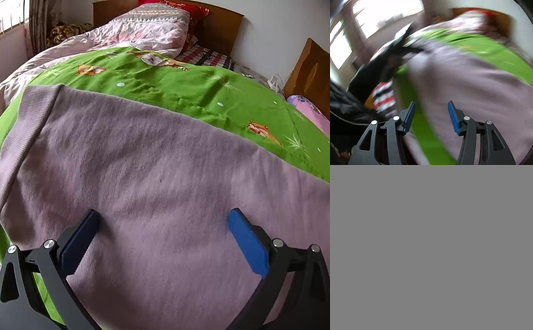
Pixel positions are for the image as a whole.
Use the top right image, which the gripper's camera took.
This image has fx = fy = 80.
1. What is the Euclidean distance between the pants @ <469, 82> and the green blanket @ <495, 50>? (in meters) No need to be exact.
0.24
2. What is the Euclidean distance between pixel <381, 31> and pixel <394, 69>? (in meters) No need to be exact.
1.92
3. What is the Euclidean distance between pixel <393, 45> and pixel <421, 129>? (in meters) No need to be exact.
0.24
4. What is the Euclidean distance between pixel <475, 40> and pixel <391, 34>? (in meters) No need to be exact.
1.95
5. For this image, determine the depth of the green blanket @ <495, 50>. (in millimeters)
225
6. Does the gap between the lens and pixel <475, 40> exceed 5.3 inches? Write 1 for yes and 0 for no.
1
